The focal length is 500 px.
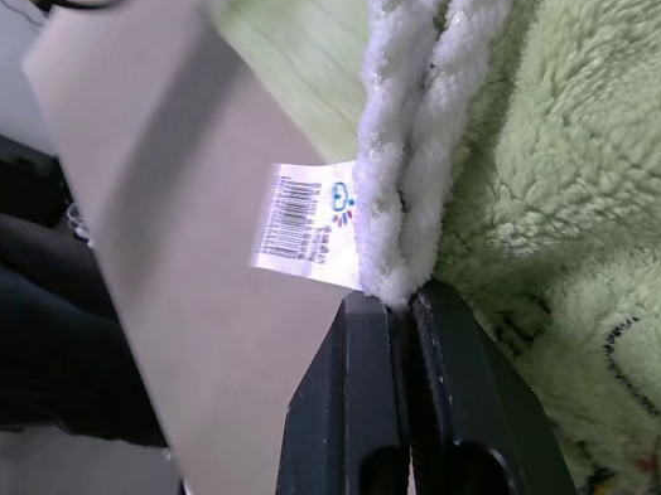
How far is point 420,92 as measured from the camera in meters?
0.085

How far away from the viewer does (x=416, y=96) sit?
84mm

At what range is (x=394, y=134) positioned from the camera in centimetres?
8.3

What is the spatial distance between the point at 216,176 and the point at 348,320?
0.169m

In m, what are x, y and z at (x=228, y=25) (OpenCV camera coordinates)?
(-0.051, -0.112, 0.254)

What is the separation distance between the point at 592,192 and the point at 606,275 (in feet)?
0.056

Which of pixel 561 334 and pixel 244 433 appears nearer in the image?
pixel 561 334

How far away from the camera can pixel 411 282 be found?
80 millimetres

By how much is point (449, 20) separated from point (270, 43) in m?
0.157

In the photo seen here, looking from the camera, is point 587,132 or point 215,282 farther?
point 215,282

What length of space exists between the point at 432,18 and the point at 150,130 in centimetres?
23.4

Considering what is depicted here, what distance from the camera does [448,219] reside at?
90 millimetres

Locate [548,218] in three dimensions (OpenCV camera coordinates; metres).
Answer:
(0.035, -0.005, 0.078)

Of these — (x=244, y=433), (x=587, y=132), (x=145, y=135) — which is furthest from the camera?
(x=145, y=135)

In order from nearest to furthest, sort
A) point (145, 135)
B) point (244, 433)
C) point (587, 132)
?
1. point (587, 132)
2. point (244, 433)
3. point (145, 135)

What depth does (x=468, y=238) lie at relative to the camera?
88 mm

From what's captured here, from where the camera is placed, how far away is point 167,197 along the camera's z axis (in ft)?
0.832

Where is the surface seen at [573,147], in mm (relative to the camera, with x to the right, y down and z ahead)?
(37, -15, 74)

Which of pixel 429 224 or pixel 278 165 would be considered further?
pixel 278 165

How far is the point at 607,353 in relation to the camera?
84 millimetres

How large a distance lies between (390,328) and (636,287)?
0.042 m

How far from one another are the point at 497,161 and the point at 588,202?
0.016 m

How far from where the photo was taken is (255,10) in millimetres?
240
